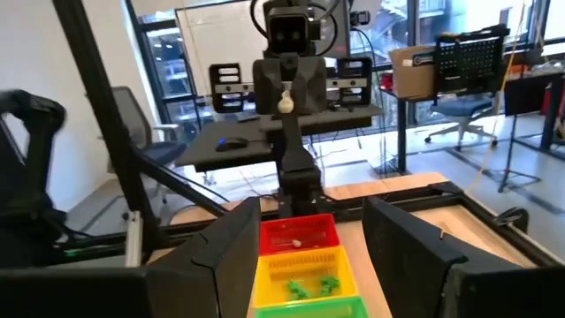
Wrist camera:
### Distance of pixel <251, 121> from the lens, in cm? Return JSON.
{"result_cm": 144.6}

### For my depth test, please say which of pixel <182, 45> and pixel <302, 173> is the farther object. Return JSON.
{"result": "pixel <182, 45>"}

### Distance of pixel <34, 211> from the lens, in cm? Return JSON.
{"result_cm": 61.3}

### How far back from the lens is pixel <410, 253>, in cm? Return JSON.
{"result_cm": 7.1}

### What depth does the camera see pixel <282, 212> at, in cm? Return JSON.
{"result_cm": 68.9}

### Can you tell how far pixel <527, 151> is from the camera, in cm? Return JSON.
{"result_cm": 278.1}

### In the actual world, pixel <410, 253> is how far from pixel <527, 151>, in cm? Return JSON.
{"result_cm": 363.7}

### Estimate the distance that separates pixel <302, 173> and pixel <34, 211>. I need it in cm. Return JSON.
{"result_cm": 57.8}

